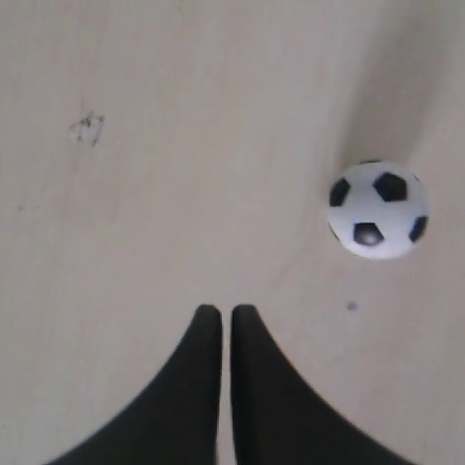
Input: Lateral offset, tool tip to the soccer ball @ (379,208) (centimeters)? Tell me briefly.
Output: It comes to 4.9 cm right.
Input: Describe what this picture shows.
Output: A small black and white soccer ball sits on a pale, marked surface, with two dark gripper fingers reaching in from the bottom edge.
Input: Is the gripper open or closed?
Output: The gripper looks closed, or very nearly so, with its two fingertips close together.
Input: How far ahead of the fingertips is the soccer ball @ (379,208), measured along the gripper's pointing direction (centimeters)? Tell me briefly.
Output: Close to 4.7 cm.
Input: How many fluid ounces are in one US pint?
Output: 16 US fluid ounces
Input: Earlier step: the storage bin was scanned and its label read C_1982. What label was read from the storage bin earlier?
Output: C_1982
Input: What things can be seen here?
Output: Toy soccer ball, pale surface, dark gripper fingers
